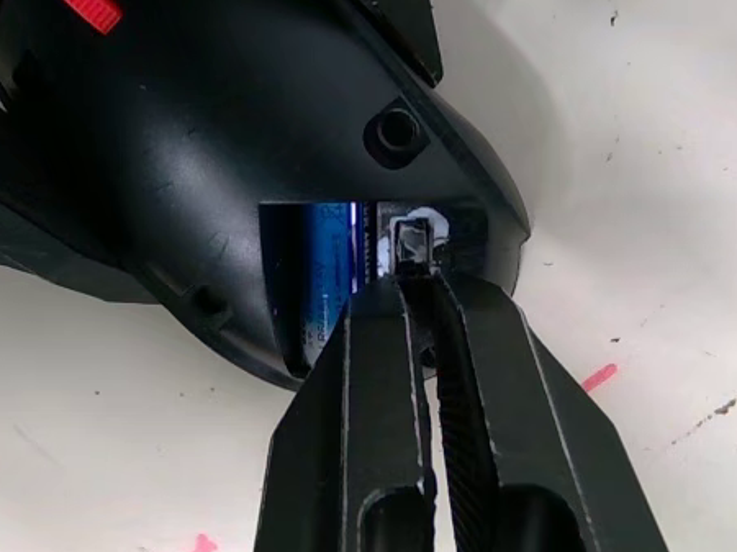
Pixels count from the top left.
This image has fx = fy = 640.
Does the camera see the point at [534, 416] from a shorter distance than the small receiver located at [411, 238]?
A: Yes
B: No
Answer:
A
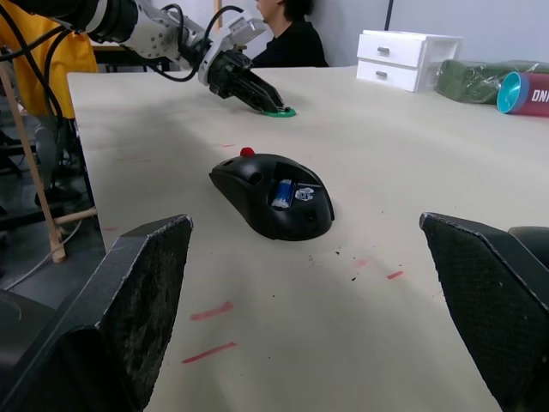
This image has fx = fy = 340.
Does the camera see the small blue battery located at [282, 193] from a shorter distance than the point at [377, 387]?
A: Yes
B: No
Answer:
B
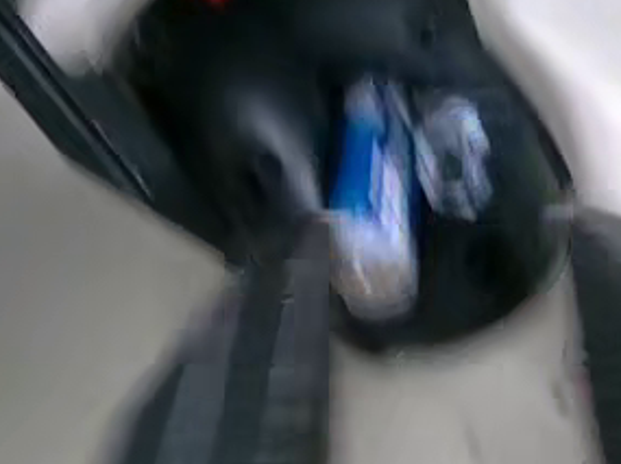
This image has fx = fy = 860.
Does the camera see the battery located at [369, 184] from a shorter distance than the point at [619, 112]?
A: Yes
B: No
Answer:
A
